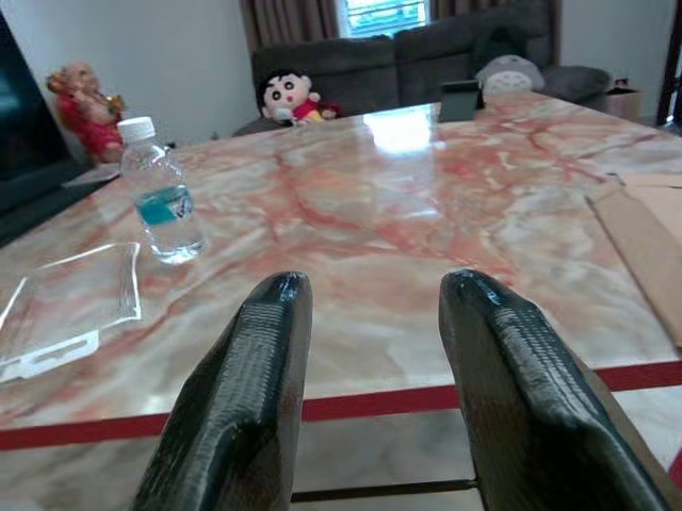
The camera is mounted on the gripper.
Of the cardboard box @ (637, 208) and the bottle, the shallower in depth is the cardboard box.
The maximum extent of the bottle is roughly 0.138 meters.
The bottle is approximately 0.046 meters in width.
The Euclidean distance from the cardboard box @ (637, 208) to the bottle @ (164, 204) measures 0.406 meters.
